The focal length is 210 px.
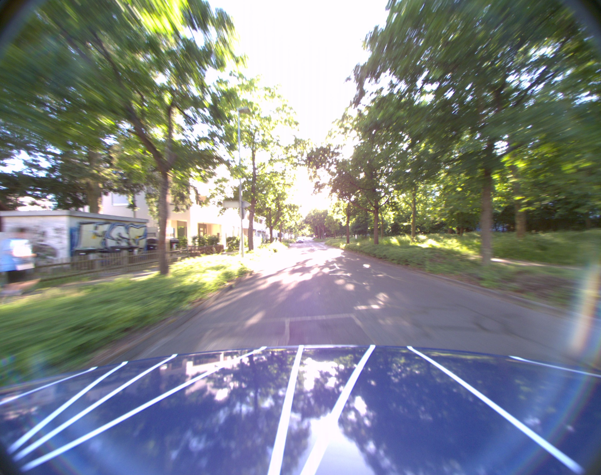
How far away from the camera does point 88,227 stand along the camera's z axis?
10.5 metres

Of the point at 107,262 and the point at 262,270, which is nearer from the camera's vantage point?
the point at 107,262

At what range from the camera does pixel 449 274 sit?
7602 mm

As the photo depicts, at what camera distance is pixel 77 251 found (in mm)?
9637

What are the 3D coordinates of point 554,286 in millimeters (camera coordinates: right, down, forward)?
(5568, 1021, 4643)

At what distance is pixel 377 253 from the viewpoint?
13518 millimetres

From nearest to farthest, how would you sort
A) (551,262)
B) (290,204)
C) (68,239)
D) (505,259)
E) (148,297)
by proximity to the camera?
(148,297) → (551,262) → (68,239) → (505,259) → (290,204)

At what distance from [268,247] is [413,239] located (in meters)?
16.1

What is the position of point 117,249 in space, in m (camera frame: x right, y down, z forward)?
(-10.03, 0.50, 11.47)

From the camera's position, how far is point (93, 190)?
14419mm

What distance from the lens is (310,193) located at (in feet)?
68.2

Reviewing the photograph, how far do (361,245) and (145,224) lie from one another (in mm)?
18322

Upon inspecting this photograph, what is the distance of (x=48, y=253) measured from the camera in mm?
9427

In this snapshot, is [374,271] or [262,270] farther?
[262,270]

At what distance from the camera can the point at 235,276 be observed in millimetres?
7964

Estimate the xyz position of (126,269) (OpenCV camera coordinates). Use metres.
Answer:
(-7.66, 1.29, 9.21)

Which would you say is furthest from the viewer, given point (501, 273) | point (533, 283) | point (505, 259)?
point (505, 259)

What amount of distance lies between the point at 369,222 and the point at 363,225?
1.19m

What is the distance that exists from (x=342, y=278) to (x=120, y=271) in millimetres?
9280

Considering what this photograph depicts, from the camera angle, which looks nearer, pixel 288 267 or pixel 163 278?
pixel 163 278

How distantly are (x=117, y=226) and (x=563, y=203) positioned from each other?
36.6 meters

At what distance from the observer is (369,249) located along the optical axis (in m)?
15.2

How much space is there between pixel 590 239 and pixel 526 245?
4.33 metres
